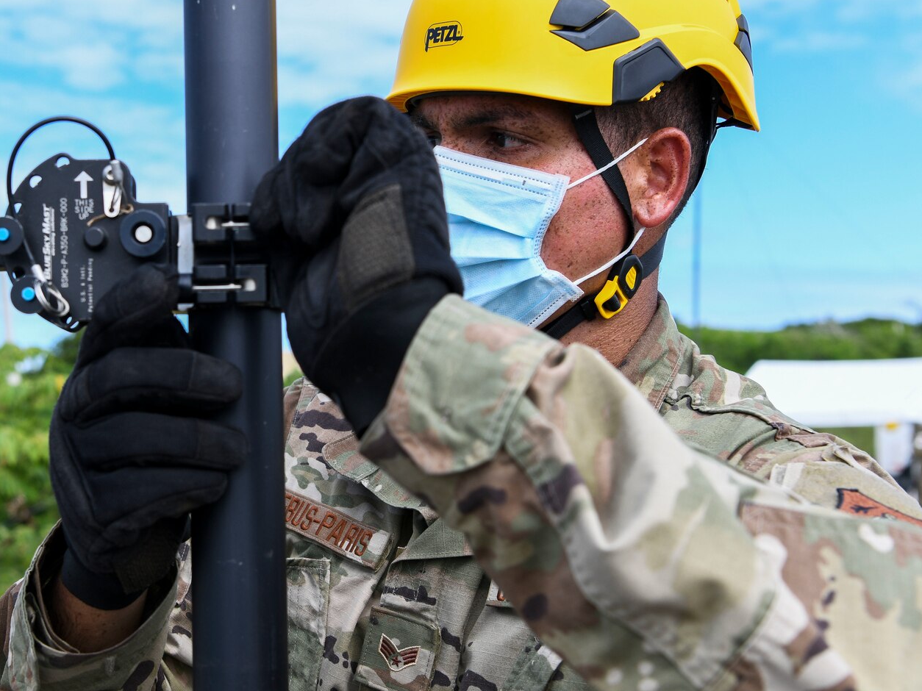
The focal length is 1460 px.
* **width (the blue surgical mask at x=509, y=234):** 16.3cm
* **camera range to the black glove at x=135, y=442:** 81.8cm
* **width of the black glove at x=135, y=442 in scene:** 10.9cm
* **the black glove at x=135, y=442 → the blue surgical mask at x=509, y=234 length:** 36.8cm
